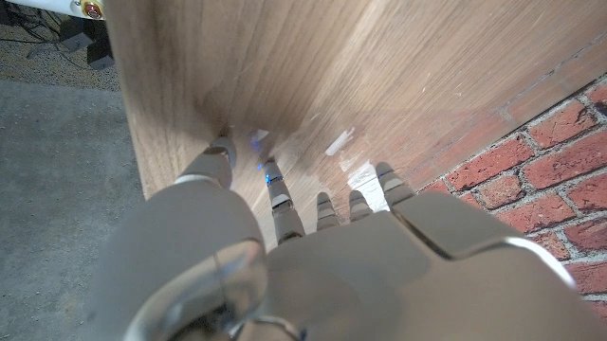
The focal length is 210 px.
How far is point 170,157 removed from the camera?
0.144 meters

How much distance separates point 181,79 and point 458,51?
20.6 centimetres

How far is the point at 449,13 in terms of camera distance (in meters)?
0.135

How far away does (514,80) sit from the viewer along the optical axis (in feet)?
0.868

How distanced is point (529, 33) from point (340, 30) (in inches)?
8.12

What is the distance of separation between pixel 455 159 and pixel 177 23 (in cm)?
63.7

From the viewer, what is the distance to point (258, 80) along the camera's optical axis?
121 millimetres

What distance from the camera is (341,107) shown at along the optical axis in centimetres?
17.2

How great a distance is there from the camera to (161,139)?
0.423ft

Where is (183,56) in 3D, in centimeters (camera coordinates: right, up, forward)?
(-5.2, 4.9, 9.5)

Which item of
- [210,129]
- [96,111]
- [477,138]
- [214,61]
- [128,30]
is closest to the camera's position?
[128,30]

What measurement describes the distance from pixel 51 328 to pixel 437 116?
110.9cm

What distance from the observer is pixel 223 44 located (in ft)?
0.320

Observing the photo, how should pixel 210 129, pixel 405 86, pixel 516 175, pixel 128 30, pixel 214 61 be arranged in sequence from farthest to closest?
pixel 516 175 > pixel 405 86 > pixel 210 129 > pixel 214 61 > pixel 128 30

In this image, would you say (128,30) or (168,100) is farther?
(168,100)

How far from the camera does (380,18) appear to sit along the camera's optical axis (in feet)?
0.386

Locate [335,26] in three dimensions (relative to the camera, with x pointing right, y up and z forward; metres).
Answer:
(0.019, 0.072, 0.111)

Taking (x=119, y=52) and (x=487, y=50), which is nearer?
(x=119, y=52)

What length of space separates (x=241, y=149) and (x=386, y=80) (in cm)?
12.4

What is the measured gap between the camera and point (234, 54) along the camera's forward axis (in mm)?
103

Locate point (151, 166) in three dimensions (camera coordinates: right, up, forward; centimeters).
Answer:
(-10.1, 0.6, 14.4)

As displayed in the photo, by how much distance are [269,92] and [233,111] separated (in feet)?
0.082

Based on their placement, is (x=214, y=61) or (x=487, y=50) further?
(x=487, y=50)
